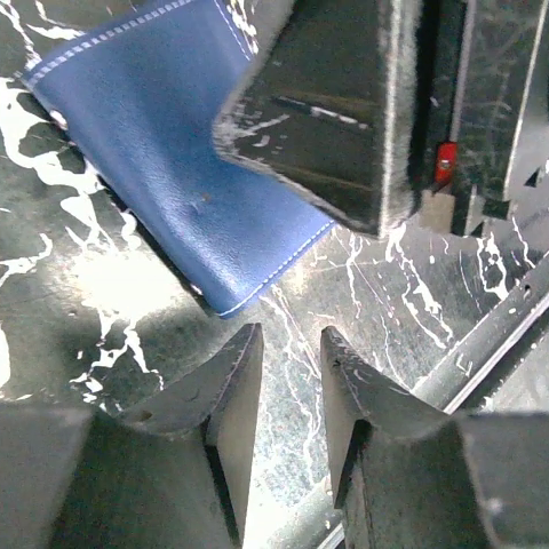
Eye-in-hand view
Do you need to move left to be aligned with the card holder at [174, 138]? Write 1 for yes and 0 for no.

1

From where this photo was taken, how far away is the card holder at [174, 138]? Use cm.

15.5

